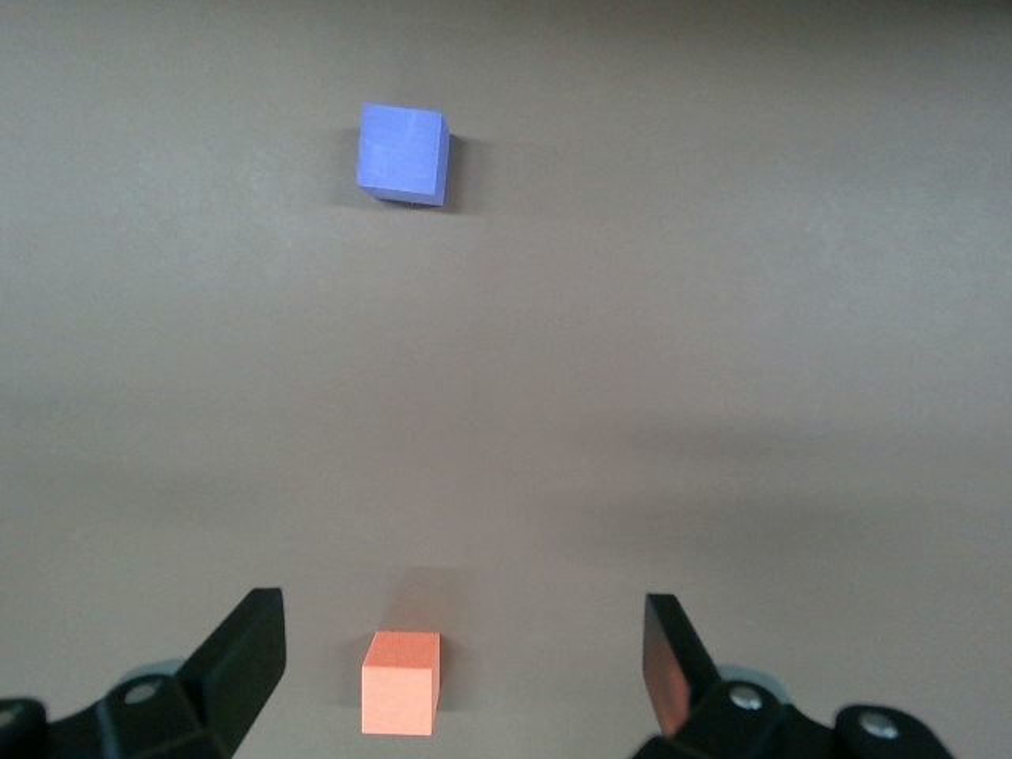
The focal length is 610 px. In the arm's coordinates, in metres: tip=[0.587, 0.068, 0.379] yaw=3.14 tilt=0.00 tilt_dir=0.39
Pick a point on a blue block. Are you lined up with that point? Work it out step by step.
Blue block: at (402, 141)
Spot straight below the gripper: (494, 398)
Offset right in the image ≈ -0.065 m
Offset up in the image ≈ 0.206 m
Image right, in the arm's axes = (cos(yaw), sin(yaw)) = (cos(3.14), sin(3.14)) = (-1.000, 0.002)
Image up, in the arm's axes = (-sin(yaw), cos(yaw)) = (-0.002, -1.000)
Move = offset right × image right + offset up × image up = -0.065 × (-1.000, 0.002) + 0.206 × (-0.002, -1.000) = (0.065, -0.206) m
Goal = tip + move = (0.587, 0.068) + (0.065, -0.206) = (0.652, -0.138) m
Distance to move = √(0.065² + (-0.206)²) = 0.216 m
Lined up (within 0.02 m)? 0.216 ≥ 0.02, so no
